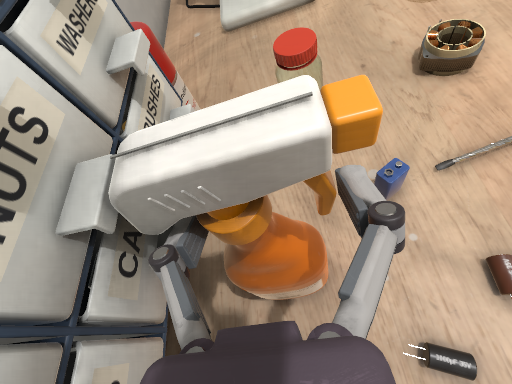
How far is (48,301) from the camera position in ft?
0.264

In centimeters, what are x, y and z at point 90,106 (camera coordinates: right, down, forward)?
(-7.6, -3.9, 11.7)

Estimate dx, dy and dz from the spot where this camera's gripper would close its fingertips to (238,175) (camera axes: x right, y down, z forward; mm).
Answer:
(-12, -12, -51)

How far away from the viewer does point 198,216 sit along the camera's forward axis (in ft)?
0.372

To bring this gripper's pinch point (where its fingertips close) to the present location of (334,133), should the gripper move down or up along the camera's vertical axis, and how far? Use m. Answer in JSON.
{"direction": "up", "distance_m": 0.023}

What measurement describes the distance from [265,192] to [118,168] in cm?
4.9

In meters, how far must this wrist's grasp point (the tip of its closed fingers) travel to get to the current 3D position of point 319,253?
0.073

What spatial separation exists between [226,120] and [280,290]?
159 mm

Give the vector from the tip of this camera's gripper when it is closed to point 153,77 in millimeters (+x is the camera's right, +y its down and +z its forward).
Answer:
(-78, -86, 48)

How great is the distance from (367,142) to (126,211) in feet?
0.275

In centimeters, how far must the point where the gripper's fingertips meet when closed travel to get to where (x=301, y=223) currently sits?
6.1

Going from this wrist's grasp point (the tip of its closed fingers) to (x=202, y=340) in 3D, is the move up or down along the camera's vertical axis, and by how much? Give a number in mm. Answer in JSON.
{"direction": "down", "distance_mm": 33}

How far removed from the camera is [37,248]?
0.265 feet

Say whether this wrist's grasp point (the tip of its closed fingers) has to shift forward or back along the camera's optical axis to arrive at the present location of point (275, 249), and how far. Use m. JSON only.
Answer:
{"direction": "forward", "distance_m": 0.019}

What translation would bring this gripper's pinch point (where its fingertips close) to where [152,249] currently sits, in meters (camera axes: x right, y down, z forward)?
(-0.062, 0.024, 0.007)

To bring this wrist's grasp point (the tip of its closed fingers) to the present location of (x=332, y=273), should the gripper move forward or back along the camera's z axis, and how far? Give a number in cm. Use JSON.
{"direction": "forward", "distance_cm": 12.8}

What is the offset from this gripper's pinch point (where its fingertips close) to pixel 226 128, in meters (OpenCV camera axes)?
(-0.016, -0.025, -0.055)

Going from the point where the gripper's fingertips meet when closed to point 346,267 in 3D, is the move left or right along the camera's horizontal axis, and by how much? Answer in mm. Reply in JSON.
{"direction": "right", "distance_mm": 84}

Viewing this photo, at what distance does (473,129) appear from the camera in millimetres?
285

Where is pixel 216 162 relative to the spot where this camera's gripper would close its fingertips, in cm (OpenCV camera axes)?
(-1.8, -1.5, -5.7)
